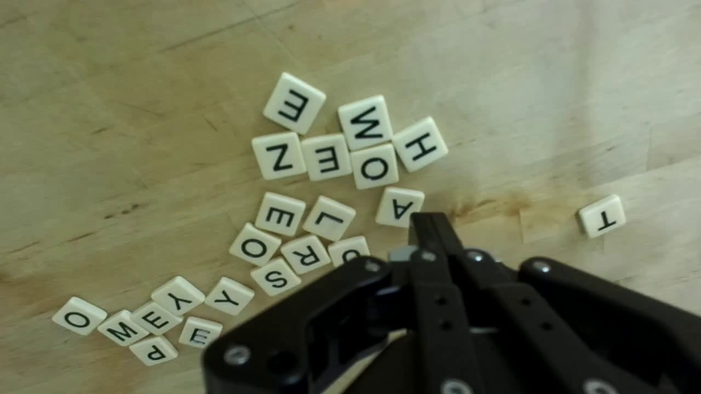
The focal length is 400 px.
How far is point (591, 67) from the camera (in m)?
0.160
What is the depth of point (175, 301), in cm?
20.1
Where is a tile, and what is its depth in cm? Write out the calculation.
Position in the image: (399, 207)
Edge pixels: (379, 204), (419, 210)
Size in pixels = √((419 − 379)² + (210 − 204)²) = 40 px
Actual size ≈ 1.9 cm
Distance from the camera = focal length × actual size ÷ size in pixels = 400 × 1.9 ÷ 40 = 19.0 cm
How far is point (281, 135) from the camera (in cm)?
16.0
